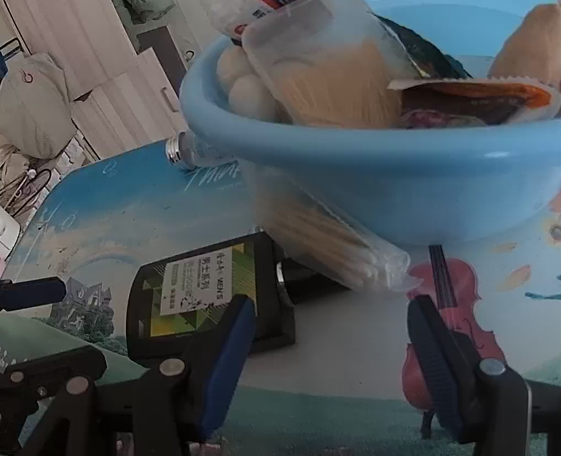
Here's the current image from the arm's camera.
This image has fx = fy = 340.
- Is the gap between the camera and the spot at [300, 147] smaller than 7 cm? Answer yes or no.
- no
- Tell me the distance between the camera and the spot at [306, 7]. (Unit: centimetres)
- 13.0 cm
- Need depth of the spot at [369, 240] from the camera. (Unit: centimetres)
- 12.5 cm
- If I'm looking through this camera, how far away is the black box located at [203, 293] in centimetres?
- 16.1 cm
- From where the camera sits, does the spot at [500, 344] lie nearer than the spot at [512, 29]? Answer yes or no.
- yes
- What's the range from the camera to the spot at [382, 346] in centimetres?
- 13.8 cm
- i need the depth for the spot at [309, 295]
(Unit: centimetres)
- 15.5 cm
